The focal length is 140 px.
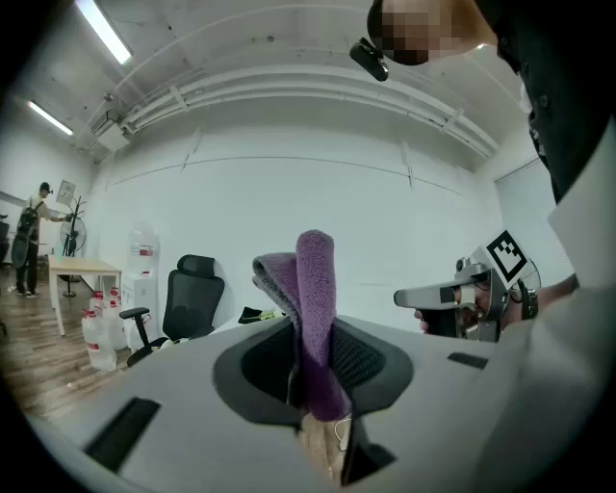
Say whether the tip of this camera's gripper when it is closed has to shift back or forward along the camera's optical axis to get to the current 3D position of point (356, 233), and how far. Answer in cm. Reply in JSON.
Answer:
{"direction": "forward", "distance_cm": 103.8}

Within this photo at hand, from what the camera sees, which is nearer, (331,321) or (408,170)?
(331,321)

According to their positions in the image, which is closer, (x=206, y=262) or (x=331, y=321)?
(x=331, y=321)

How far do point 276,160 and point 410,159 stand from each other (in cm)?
139.7

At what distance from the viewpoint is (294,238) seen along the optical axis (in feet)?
3.758

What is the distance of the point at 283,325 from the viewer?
87mm

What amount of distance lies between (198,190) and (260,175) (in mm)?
671

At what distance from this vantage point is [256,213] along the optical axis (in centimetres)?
117.2

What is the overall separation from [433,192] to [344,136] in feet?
3.619

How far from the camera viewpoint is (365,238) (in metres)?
1.144

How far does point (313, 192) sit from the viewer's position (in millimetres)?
1188

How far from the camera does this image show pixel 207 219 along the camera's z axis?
3.844 ft

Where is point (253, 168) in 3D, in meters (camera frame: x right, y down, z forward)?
(-0.511, -0.733, 1.222)

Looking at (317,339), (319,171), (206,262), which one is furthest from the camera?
(319,171)

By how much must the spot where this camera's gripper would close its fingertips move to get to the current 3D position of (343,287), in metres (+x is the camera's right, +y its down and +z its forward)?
(0.267, 0.265, 0.993)

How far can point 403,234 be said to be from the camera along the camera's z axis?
114.5 centimetres

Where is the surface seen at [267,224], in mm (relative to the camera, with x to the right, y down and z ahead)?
(-336, -182, 1159)

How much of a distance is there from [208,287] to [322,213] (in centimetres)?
111.4

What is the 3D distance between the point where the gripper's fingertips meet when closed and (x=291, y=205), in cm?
114.7

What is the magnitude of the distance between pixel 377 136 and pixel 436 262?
4.721 ft

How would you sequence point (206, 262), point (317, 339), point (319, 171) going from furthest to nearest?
point (319, 171) → point (206, 262) → point (317, 339)

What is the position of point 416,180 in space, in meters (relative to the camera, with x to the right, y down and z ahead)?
(1.099, -0.677, 1.203)

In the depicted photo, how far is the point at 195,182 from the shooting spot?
1221 millimetres

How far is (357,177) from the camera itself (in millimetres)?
1202

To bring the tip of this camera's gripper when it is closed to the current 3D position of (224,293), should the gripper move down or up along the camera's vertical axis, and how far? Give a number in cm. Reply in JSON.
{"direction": "down", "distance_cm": 33.7}

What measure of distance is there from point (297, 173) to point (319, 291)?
1313 mm

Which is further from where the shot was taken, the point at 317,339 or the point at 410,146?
the point at 410,146
